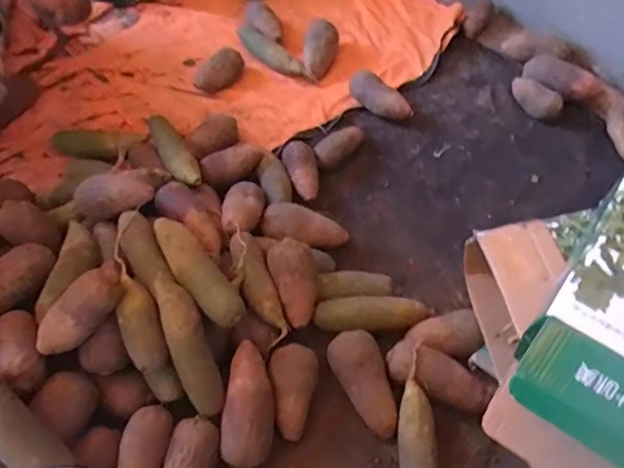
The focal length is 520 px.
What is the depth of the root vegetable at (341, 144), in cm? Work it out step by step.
Endpoints: (319, 165), (362, 130)
Real size ≈ 12.0 cm
Apparent size = √((362 - 319)² + (165 - 130)²) = 55 px
Depth = focal length × real size / apparent size = 520 × 12.0 / 55 = 113.5 cm
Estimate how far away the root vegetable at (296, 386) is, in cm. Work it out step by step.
Endpoints: (293, 343), (293, 441)
Real size ≈ 15.3 cm
Apparent size = 441 - 343 = 98 px
Depth = focal length × real size / apparent size = 520 × 15.3 / 98 = 81.2 cm
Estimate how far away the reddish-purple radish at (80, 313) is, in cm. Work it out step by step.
Endpoints: (119, 265), (41, 353)
Real size ≈ 16.4 cm
Apparent size = √((119 - 41)² + (353 - 265)²) = 118 px
Depth = focal length × real size / apparent size = 520 × 16.4 / 118 = 72.3 cm
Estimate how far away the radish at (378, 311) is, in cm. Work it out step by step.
Endpoints: (314, 314), (429, 312)
Real size ≈ 19.2 cm
Apparent size = √((429 - 314)² + (314 - 312)²) = 115 px
Depth = focal length × real size / apparent size = 520 × 19.2 / 115 = 86.8 cm
